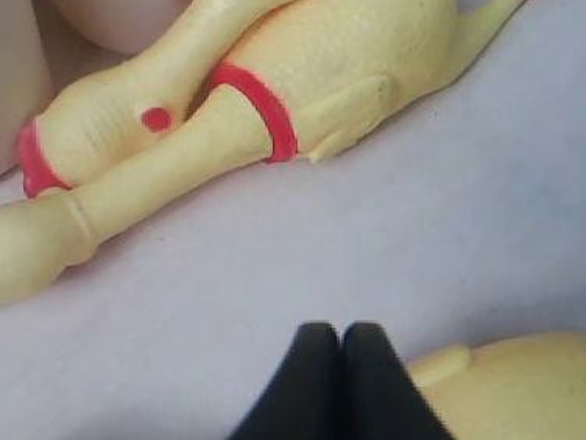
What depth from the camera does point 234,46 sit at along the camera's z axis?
342 mm

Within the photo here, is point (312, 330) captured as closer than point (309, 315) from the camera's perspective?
Yes

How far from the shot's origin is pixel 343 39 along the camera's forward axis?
0.330 metres

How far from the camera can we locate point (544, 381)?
0.890 feet

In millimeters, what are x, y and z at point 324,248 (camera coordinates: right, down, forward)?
(15, 13, 360)

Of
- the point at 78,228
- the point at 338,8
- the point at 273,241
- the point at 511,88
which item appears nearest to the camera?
the point at 78,228

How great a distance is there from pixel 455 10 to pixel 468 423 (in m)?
0.191

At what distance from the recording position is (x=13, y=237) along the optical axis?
0.296 m

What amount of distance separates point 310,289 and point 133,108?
11.2cm

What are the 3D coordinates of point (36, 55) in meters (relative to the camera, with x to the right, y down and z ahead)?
(-0.107, -0.069, 0.324)

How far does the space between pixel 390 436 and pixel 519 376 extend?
0.675ft

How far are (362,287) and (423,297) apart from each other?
0.028 m

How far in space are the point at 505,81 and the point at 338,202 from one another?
0.385 feet

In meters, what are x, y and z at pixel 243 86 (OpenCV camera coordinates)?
(-0.021, -0.058, 0.331)

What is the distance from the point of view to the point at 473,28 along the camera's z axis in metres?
0.397

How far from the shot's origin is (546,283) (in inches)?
14.16

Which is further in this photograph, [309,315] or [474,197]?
[474,197]

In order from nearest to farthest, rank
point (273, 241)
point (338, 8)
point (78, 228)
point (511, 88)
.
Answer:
point (78, 228)
point (338, 8)
point (273, 241)
point (511, 88)

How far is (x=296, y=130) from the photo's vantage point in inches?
13.03

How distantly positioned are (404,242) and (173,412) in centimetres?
12.8

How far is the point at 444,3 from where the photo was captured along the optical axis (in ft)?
1.132

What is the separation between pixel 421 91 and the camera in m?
0.364
